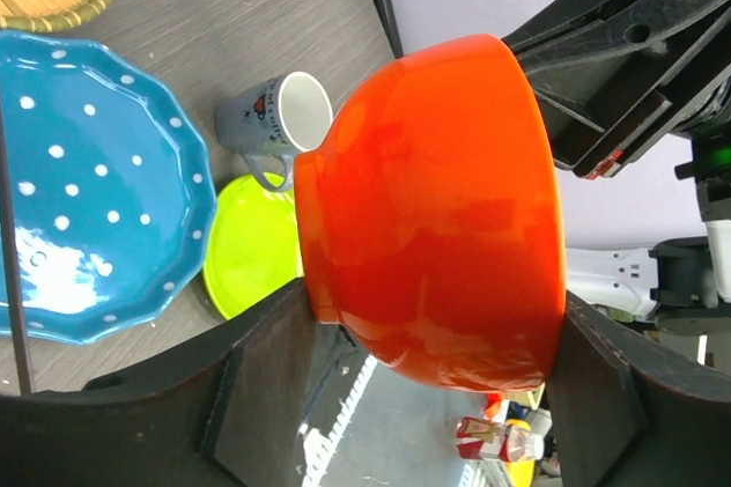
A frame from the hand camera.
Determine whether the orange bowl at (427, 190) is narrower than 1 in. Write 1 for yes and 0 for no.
0
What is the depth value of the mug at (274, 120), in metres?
Approx. 0.400 m
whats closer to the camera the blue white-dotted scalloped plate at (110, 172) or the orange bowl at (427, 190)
The orange bowl
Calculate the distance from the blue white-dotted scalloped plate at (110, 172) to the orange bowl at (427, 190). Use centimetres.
Approx. 33.1 cm
